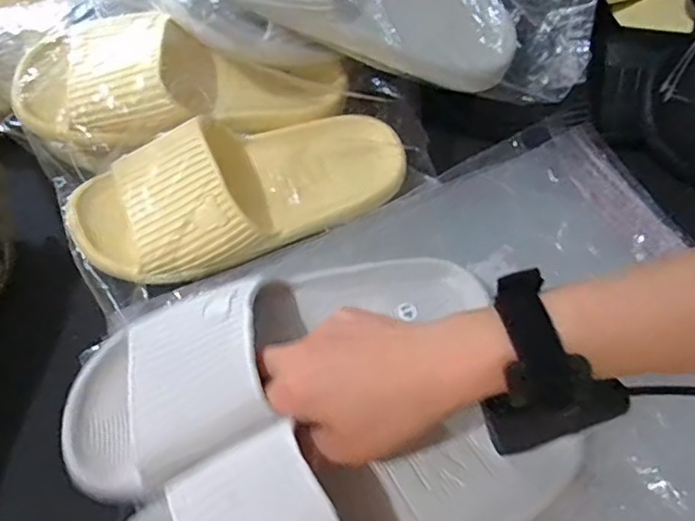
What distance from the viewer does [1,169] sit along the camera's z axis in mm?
461

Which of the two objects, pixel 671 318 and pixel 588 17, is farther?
pixel 588 17

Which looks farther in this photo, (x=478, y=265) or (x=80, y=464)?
(x=478, y=265)

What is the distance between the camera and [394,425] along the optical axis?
287 millimetres

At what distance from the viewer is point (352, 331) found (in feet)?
1.031

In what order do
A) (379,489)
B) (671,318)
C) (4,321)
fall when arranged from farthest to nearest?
(4,321) > (379,489) > (671,318)

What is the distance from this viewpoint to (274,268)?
0.420 m

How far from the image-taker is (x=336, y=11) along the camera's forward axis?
402mm

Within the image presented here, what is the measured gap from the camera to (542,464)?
33.1 cm

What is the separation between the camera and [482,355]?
0.914 feet

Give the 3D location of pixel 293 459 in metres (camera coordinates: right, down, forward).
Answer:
(-0.026, 0.095, 0.284)

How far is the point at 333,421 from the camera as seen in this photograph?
29.2 cm

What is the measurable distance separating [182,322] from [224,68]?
0.222 m

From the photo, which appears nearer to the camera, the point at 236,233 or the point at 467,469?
the point at 467,469

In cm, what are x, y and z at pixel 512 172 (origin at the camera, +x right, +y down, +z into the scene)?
(12.1, -6.5, 44.9)

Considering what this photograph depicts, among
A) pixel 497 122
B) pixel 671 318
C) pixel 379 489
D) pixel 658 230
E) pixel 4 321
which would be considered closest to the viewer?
pixel 671 318

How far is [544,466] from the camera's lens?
0.331m

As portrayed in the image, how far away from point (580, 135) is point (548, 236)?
0.301 ft

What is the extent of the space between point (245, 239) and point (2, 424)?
196 millimetres

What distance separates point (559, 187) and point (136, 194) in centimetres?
30.4

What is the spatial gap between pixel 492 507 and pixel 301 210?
0.240 meters

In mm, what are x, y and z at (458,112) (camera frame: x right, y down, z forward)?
(95, -128, 522)

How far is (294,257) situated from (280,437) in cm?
16.0
